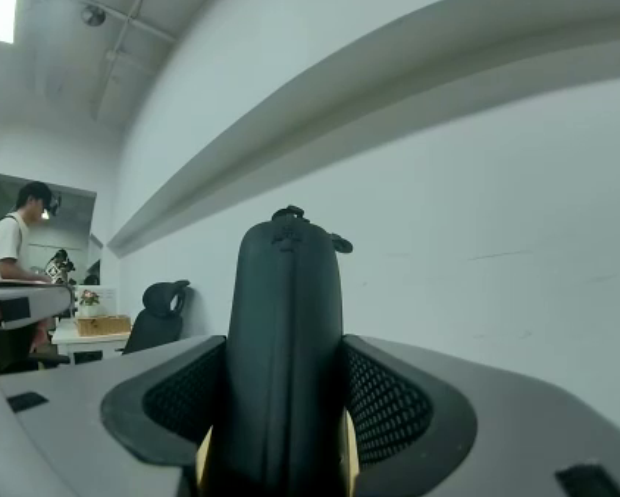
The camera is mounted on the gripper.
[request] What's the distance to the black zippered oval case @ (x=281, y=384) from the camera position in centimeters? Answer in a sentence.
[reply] The depth of the black zippered oval case @ (x=281, y=384) is 9.1 centimeters.
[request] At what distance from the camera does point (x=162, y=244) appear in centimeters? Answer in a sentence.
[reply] The distance between the lens and point (x=162, y=244) is 121.9 centimeters.
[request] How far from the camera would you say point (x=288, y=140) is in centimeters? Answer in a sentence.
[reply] The camera sees point (x=288, y=140) at a depth of 64.0 centimeters.
